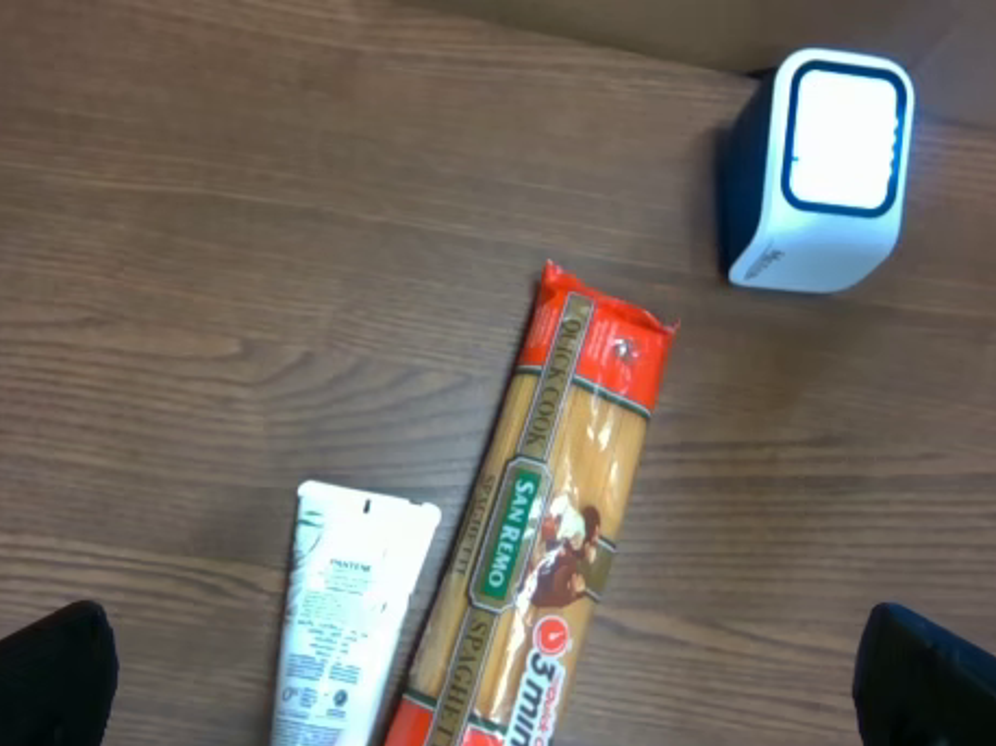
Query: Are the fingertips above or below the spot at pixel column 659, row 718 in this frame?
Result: In the frame, the fingertips are above the spot at pixel column 659, row 718.
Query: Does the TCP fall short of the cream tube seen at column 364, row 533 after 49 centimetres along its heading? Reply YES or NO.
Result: NO.
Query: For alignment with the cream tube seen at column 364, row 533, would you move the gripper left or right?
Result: Left, no doubt.
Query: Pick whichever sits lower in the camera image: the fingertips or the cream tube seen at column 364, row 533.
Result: The fingertips are lower in the camera image.
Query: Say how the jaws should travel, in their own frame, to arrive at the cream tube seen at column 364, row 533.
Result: Move the gripper 5.8 centimetres to the left, 15.6 centimetres down and 22.8 centimetres forward.
